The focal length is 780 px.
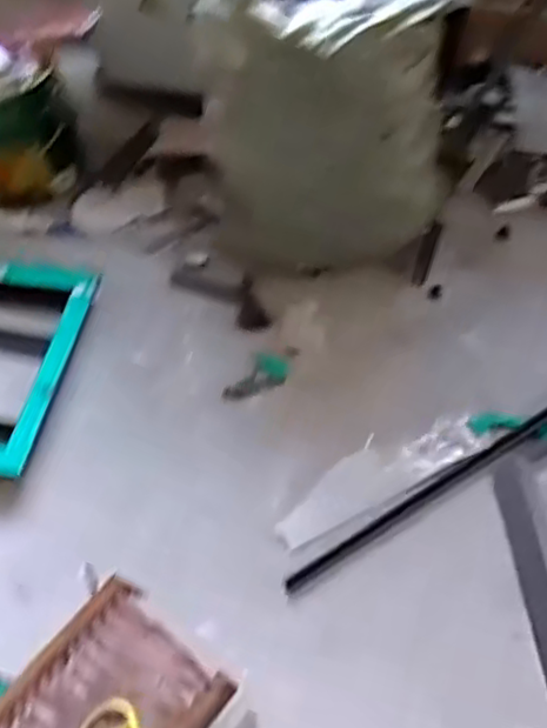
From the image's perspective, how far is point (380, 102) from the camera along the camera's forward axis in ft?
4.54

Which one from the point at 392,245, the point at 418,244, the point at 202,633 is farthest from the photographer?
the point at 418,244

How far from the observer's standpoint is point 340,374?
1.69m

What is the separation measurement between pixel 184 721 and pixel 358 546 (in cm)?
51.3

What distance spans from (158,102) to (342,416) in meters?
1.13

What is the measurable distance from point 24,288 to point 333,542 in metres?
0.88

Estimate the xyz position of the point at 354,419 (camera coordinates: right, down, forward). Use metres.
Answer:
(0.172, 0.115, 1.649)

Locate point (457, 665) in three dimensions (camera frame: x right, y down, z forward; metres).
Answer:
(0.325, 0.528, 1.401)

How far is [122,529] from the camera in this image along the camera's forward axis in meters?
1.56

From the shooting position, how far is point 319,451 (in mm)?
1641

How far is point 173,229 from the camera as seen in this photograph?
1.88 meters

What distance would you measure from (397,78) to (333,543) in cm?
86.2

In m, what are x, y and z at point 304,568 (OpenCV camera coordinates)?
(0.057, 0.372, 1.452)

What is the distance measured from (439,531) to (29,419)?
814 millimetres

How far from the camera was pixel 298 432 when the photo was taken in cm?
163.5

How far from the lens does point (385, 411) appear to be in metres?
1.68

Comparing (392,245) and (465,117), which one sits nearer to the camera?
(392,245)

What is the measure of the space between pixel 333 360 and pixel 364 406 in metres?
0.12

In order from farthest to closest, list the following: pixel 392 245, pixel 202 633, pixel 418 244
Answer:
pixel 418 244, pixel 392 245, pixel 202 633

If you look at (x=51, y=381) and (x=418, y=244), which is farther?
(x=418, y=244)

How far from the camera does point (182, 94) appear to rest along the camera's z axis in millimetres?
2082

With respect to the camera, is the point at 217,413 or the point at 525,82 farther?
the point at 525,82

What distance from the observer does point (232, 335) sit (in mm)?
1734
